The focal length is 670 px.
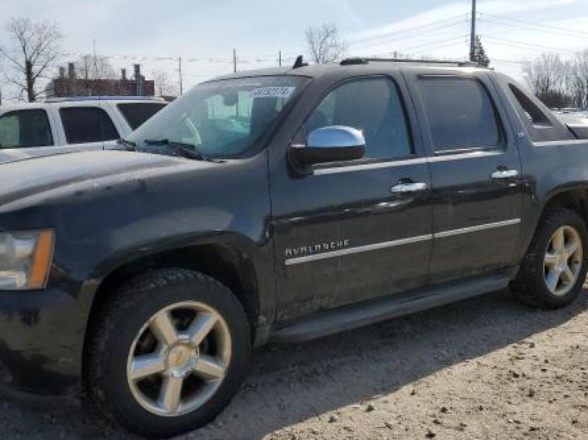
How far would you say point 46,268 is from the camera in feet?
9.28

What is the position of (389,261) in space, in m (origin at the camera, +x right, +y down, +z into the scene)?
(0.57, 0.25, 3.95)

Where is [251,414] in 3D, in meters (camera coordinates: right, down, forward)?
(-0.23, 1.02, 3.48)

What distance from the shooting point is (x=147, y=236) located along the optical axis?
3.02 metres

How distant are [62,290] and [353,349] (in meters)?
2.15

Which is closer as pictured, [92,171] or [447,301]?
[92,171]

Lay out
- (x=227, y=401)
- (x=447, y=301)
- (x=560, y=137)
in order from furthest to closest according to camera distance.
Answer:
1. (x=560, y=137)
2. (x=447, y=301)
3. (x=227, y=401)

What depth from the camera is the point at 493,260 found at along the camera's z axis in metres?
4.61

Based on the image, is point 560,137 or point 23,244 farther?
point 560,137

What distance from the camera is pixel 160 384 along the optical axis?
3.24 m

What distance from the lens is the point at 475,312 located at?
5.15 meters

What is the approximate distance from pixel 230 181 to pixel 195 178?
0.18 metres

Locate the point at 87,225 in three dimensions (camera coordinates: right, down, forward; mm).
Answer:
(-903, 26, 2902)

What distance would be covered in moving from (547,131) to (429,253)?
1.67m

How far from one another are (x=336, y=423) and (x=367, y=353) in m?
0.99

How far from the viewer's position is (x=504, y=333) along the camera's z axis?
4.70 meters

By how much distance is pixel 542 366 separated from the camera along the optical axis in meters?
4.09

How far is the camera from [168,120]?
14.2ft

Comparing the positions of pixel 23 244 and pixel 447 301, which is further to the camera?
pixel 447 301

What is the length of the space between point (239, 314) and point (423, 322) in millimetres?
2043

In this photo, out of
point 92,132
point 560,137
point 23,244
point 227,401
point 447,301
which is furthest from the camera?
point 92,132

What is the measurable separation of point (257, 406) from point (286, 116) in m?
1.58

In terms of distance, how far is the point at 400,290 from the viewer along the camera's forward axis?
4.12 metres
